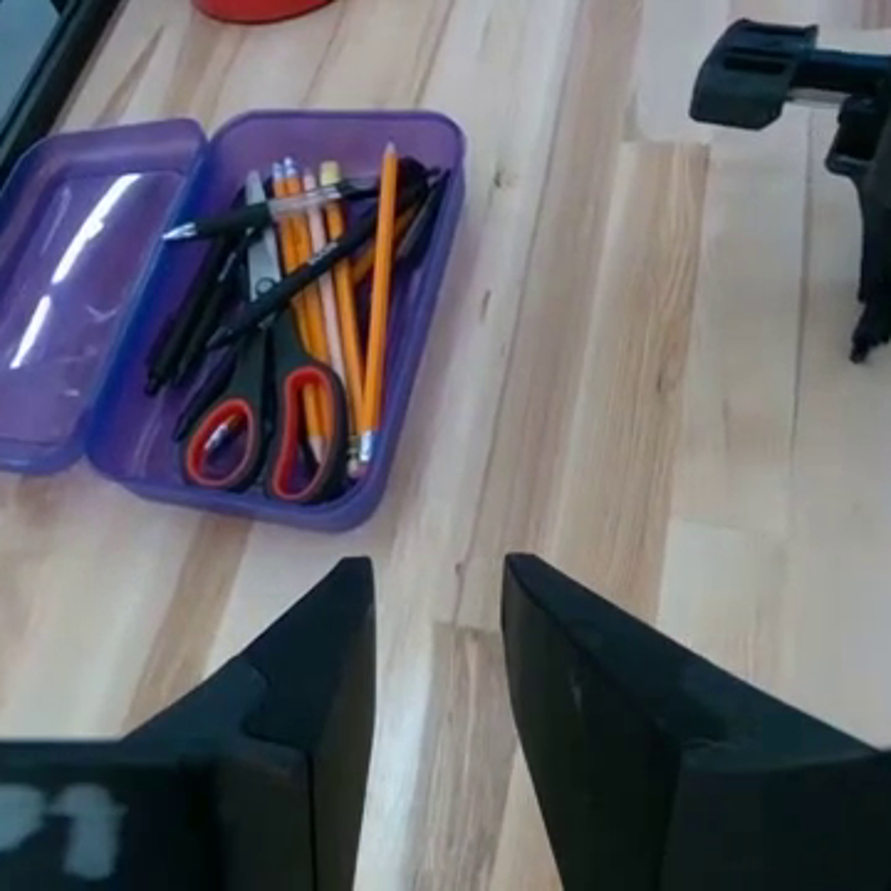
Operator: From the camera's view, which way should the lid not be slid if it is meant to get closer to the scissors sideways: right or left?
Robot: left
Operator: If the camera pans right, will the purple supply box at pixel (16, 397) drift toward the middle of the frame?
Robot: no
Operator: Tap the lid on its side farthest from the scissors. Does it scoot left or right as the camera sees it?
Robot: right
Operator: For a narrow frame that holds only half the photo, right or left, which half should go in so the part of the purple supply box at pixel (16, 397) is included?
Robot: left
